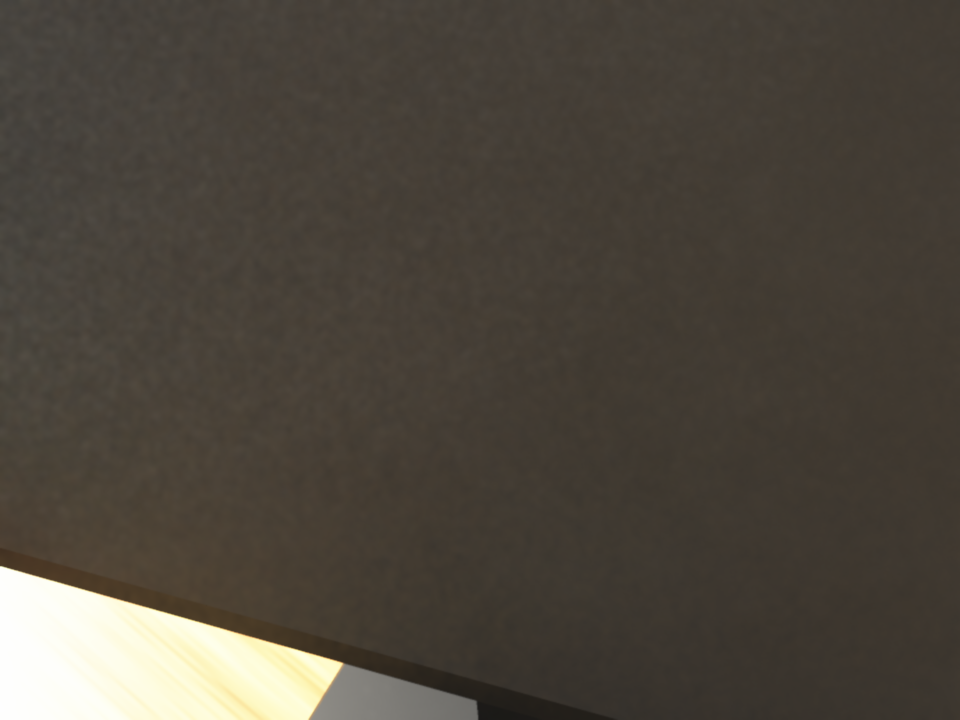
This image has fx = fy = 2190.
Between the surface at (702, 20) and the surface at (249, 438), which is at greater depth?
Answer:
The surface at (249, 438) sits farther back.
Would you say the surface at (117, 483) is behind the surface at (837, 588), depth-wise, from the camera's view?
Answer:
Yes
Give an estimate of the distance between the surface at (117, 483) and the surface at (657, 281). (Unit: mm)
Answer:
Estimated: 232 mm.
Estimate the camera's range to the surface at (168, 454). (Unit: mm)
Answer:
706 mm.
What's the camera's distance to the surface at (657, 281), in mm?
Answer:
Somewhere near 578 mm.
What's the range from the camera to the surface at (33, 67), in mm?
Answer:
I'd say 622 mm.
